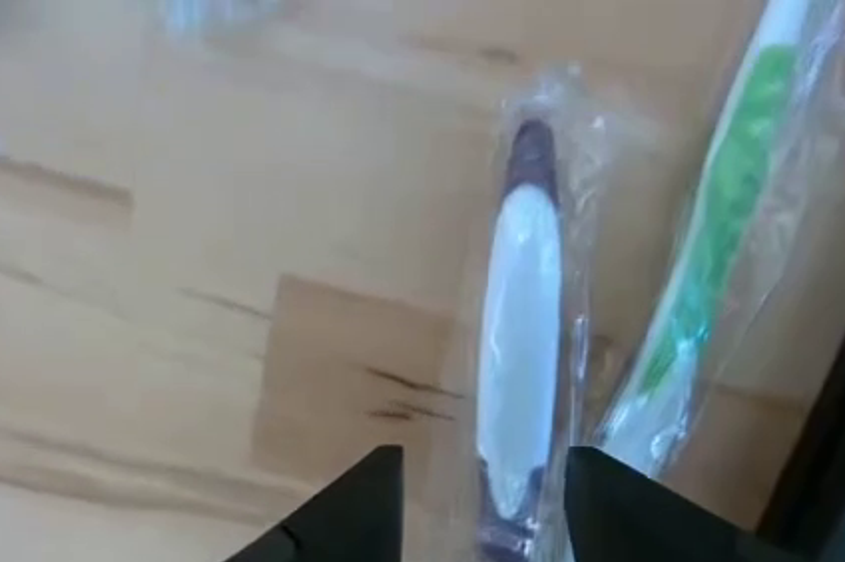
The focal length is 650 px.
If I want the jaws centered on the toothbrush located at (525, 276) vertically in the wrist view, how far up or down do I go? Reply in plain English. 1.2 inches up relative to the gripper axis.
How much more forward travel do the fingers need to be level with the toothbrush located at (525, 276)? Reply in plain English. 0.5 inches along the approach axis.
